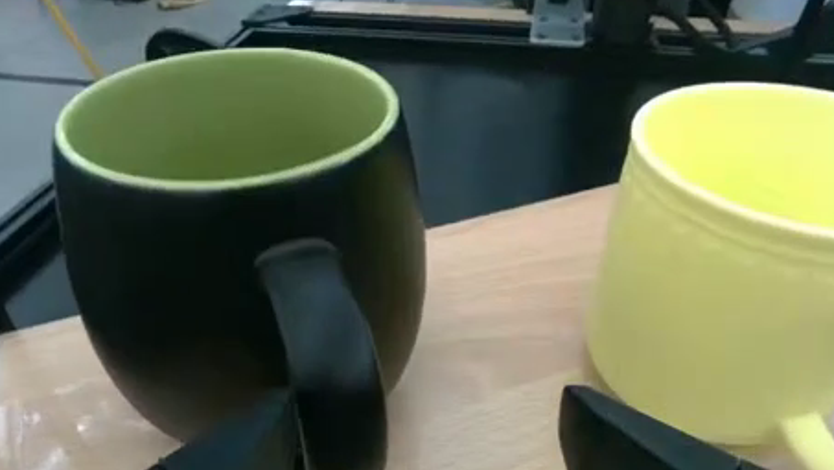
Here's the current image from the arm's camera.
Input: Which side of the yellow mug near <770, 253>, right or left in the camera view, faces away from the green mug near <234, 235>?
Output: right
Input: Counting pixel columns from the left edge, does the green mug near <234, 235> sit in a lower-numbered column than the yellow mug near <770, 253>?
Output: yes
